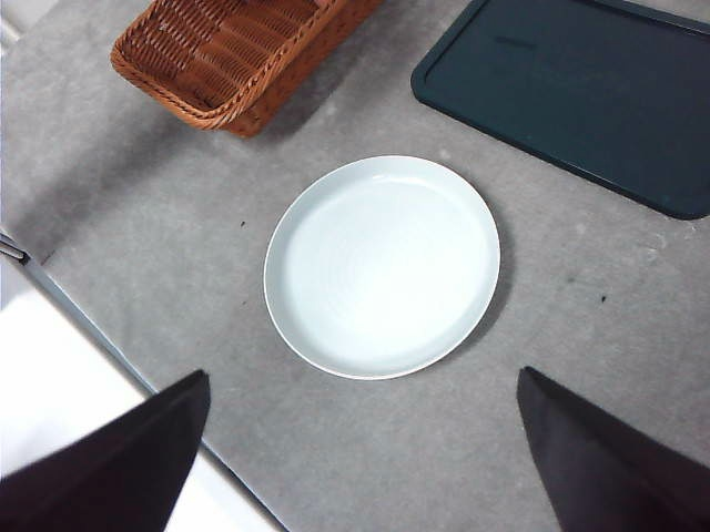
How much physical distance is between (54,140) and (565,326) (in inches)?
22.37

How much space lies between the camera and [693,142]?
1.200 ft

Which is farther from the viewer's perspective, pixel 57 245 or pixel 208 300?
pixel 57 245

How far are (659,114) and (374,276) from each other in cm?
24.9

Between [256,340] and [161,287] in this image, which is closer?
[256,340]

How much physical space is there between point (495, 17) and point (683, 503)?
1.568ft

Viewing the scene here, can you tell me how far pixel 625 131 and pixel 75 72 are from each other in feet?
1.994

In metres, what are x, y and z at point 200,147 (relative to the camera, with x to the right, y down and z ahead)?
(-0.164, -0.117, 0.503)

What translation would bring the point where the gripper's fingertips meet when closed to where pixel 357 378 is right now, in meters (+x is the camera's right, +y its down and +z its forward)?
(-0.005, 0.051, 0.229)

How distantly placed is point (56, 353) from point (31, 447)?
81 mm

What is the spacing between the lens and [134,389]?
1.366 ft

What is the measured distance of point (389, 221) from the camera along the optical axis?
40.9 centimetres

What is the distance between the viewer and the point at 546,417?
0.105 m

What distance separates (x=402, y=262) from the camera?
0.392 m

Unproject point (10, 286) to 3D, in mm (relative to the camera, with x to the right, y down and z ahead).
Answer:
(-351, 22, 499)

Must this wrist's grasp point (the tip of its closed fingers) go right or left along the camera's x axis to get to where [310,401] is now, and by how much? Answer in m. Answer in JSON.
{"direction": "left", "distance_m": 0.041}

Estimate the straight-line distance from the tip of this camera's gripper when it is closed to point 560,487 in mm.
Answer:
47

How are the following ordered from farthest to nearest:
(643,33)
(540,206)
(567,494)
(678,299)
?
1. (643,33)
2. (540,206)
3. (678,299)
4. (567,494)

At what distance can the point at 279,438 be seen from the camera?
14.46 inches

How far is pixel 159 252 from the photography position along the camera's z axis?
0.466 metres

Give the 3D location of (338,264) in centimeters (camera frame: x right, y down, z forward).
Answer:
(-2.0, 0.0, 40.7)

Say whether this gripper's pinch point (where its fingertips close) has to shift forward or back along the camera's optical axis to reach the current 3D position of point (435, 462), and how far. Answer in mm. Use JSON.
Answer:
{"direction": "forward", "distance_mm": 209}

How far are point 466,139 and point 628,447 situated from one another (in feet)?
1.209

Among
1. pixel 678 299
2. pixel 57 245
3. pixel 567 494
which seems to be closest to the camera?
pixel 567 494

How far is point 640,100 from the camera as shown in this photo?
39.0cm

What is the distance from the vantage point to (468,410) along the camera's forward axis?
1.114 feet

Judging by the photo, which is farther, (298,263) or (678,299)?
(298,263)
